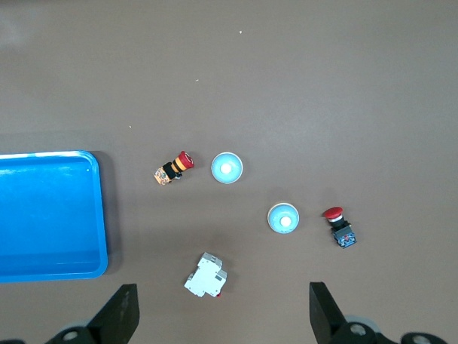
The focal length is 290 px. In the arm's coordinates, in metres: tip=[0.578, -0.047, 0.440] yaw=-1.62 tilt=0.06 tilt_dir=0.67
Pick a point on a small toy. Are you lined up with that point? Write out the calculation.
Small toy: at (208, 279)
Spot straight below the gripper: (243, 195)
Gap right in the image ≈ -0.073 m
Gap up in the image ≈ -0.166 m
Image right, in the arm's axes = (cos(yaw), sin(yaw)) = (cos(-1.62), sin(-1.62)) = (-0.049, -0.999)
Image up, in the arm's axes = (-sin(yaw), cos(yaw)) = (0.999, -0.049)
Move = gap right * image right + gap up * image up = -0.073 * (-0.049, -0.999) + (-0.166) * (0.999, -0.049) = (-0.162, 0.081) m
New position = tip + move = (0.578, -0.047) + (-0.162, 0.081) = (0.416, 0.034) m
Distance to move = sqrt((-0.162)^2 + 0.081^2) = 0.181 m
Lined up (within 0.02 m)? 0.181 >= 0.02, so no
